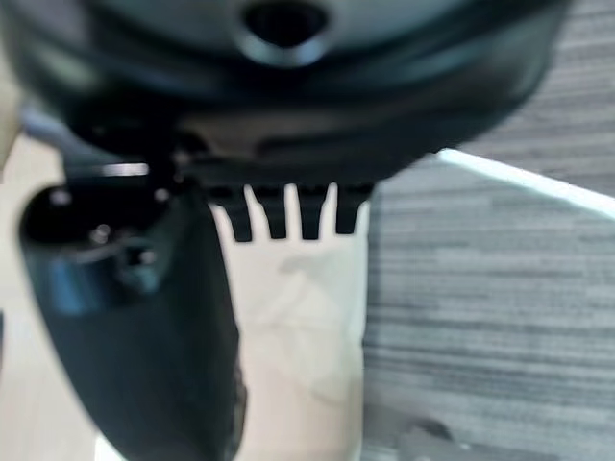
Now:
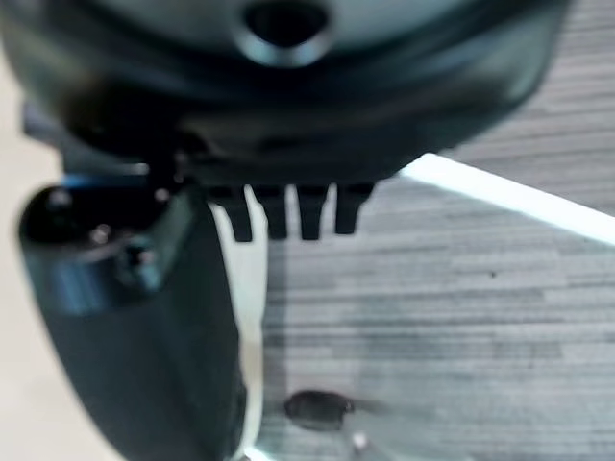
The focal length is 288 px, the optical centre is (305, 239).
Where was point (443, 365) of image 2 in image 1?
[573, 408]
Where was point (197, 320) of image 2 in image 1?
on the gripper
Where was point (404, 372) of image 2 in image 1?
[524, 411]
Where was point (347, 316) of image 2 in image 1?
[453, 341]
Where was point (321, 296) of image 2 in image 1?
[421, 315]
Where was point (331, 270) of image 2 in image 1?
[432, 287]
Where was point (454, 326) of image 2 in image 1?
[588, 363]
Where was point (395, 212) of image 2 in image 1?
[510, 226]
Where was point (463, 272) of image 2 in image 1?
[600, 300]
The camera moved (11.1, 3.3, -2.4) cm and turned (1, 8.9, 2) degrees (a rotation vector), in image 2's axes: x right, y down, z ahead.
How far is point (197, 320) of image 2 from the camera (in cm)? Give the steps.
Match in image 1: it moves with the camera, so can't triangulate
Estimated depth ≈ 8.9 cm
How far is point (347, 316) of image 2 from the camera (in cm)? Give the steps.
Match in image 1: (453, 341)
Lens distortion: small
Corrected for the turn = (453, 341) rotated by (-1, -8.9, -2) degrees = (404, 336)
Shift in x = 404 - 347 = 57 px
Pixels from centre = 404 - 305 = 99 px
Depth = (focal length · move right - pixels from centre · move ahead) / shift = (288 · 11.1 - 99 · (-2.4)) / 57 = (3196.8 - (-237.6)) / 57 = 3434.4 / 57 = 60.3 cm
